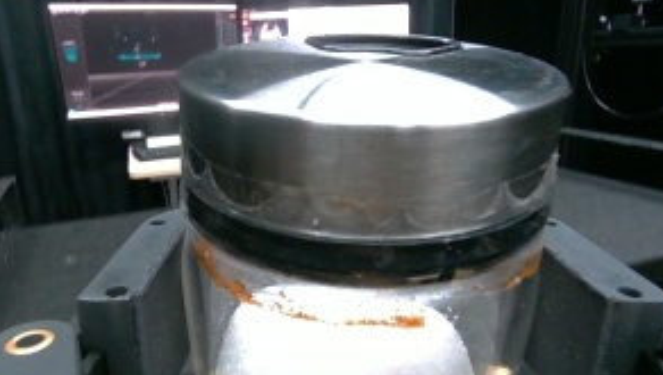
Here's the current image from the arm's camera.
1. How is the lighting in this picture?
The surroundings are dark, while bright glare reflects off the shiny metal and the screens glow in the back.
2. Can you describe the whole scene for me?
A clear container with a shiny metal lid fills the middle of the view, with white contents and an orange-brown residue inside. Dark angular gripper parts sit on either side of it. Behind it is a dark room with lit monitors at the upper left and a light-coloured surface below them.
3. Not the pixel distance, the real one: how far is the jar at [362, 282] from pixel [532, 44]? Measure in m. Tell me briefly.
1.50 m or so.
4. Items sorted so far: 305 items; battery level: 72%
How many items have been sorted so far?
305 items
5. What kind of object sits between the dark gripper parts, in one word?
Jar
